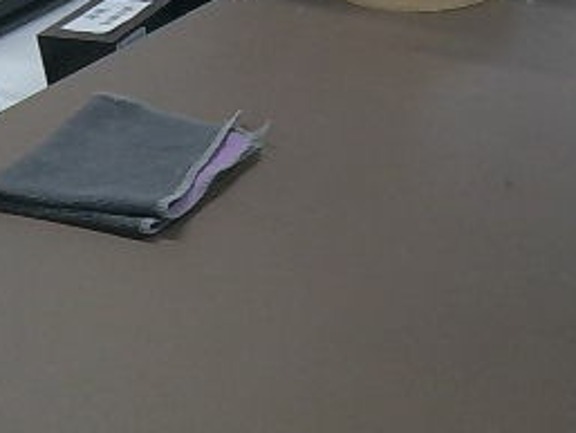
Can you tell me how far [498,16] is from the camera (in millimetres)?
794

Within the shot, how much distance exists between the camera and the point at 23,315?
1.653 feet

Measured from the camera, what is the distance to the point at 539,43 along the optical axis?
0.74 m

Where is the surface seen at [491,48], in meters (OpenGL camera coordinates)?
(0.144, 0.118, -0.744)

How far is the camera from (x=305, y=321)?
48.0cm

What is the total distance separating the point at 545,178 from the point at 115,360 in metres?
0.26

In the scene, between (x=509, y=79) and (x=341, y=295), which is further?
(x=509, y=79)

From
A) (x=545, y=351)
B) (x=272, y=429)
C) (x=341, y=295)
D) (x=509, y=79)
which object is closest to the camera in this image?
(x=272, y=429)

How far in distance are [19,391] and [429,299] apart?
0.626 ft

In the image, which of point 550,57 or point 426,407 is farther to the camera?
point 550,57

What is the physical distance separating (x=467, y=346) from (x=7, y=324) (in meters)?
0.22

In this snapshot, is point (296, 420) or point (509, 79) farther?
point (509, 79)

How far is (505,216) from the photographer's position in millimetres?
547

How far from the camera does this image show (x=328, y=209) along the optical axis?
56.8 cm

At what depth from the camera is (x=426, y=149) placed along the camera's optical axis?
61.8 centimetres

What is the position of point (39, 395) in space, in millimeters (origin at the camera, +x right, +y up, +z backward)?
(-108, -78, -450)

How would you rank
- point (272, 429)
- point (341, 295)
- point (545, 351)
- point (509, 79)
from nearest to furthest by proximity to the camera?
point (272, 429), point (545, 351), point (341, 295), point (509, 79)

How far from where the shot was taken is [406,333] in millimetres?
468

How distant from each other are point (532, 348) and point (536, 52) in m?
0.33

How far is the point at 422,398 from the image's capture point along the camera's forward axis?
1.407 ft

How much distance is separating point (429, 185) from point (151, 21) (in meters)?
0.46

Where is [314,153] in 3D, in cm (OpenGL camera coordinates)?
(1.6, 3.7, -62.6)

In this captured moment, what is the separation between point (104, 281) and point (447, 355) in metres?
0.18
